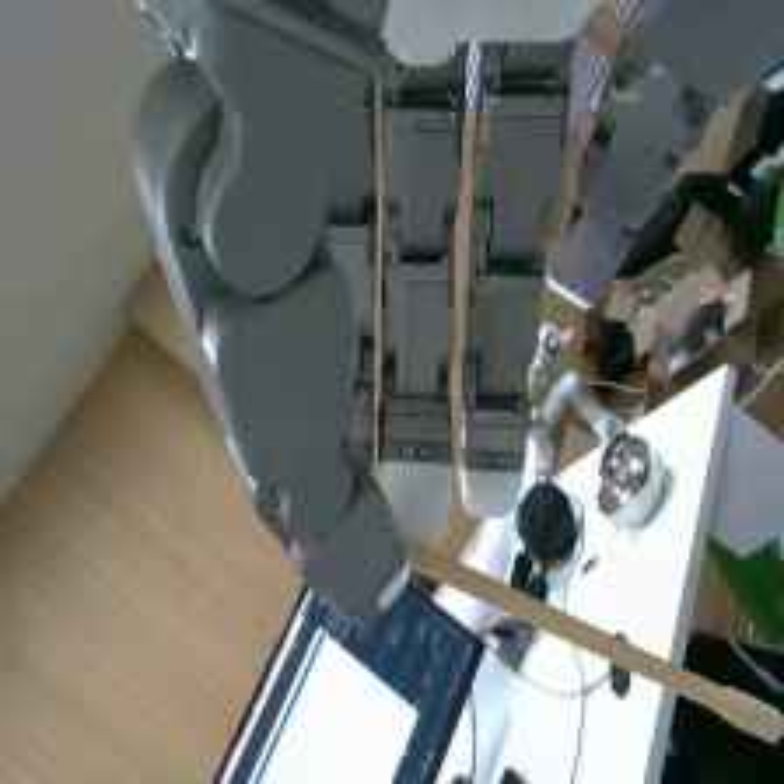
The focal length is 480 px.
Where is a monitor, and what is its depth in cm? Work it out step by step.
Pixel: (341, 701)
Endpoints: (272, 664), (447, 745)
Apparent size = sqrt((447 - 272)^2 + (745 - 664)^2) = 193 px
Physical size ≈ 32.2 cm
Depth = focal length * physical size / apparent size = 480 * 32.2 / 193 = 80.1 cm
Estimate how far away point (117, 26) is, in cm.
175.2
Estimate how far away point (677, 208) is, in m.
2.04
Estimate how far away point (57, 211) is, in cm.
184.5
